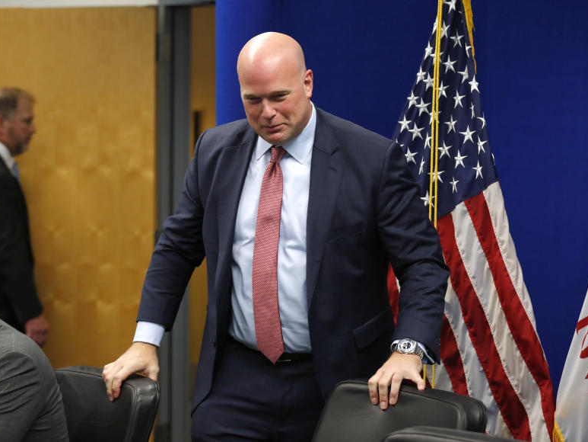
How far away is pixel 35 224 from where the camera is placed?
870 cm

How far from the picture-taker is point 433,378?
236 inches

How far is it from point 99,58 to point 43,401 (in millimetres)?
4607

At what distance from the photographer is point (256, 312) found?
402cm

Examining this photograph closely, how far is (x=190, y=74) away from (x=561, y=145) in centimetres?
274

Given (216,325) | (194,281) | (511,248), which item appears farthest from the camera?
(194,281)

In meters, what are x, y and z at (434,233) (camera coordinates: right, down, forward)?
(0.33, 0.03, 4.07)

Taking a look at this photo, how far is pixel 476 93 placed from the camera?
6028mm

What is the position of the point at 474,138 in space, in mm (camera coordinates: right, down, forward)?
(623, -285, 5985)

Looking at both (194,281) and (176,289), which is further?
(194,281)

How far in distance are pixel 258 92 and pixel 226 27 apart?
2409 mm

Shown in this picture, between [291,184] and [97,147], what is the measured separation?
4.56 m

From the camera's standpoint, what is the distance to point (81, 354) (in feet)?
28.7

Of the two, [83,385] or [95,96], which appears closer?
[83,385]

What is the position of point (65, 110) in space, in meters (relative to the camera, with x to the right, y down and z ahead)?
(-1.13, -0.54, 8.57)

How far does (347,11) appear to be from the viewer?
661cm

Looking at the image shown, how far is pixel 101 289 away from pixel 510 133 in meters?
2.83

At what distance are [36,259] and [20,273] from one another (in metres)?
1.19

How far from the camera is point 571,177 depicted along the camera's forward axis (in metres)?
6.44

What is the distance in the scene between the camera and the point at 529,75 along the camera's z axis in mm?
6498

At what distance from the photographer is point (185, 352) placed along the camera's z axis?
347 inches

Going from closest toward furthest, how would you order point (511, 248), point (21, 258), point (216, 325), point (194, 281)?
point (216, 325), point (511, 248), point (21, 258), point (194, 281)

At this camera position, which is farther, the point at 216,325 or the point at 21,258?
the point at 21,258
